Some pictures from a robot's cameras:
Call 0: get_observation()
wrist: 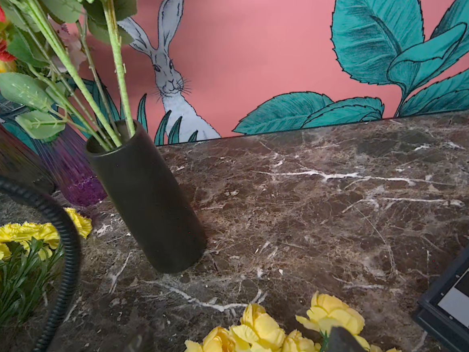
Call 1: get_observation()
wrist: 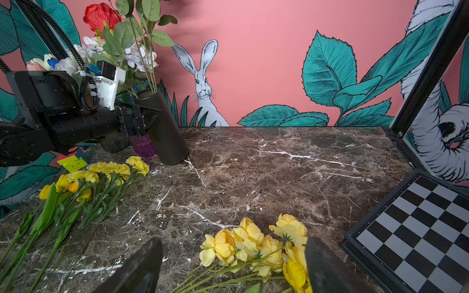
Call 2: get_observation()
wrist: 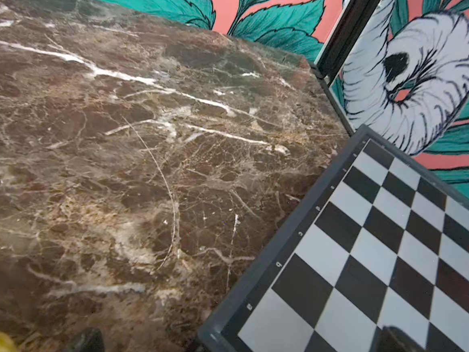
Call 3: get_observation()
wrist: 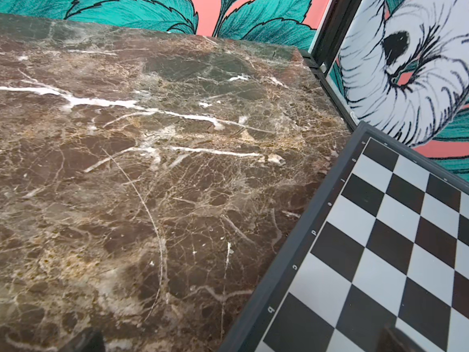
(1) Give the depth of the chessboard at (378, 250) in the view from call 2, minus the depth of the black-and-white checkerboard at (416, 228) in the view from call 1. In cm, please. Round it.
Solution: -10
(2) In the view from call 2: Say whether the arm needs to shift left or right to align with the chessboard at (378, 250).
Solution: right
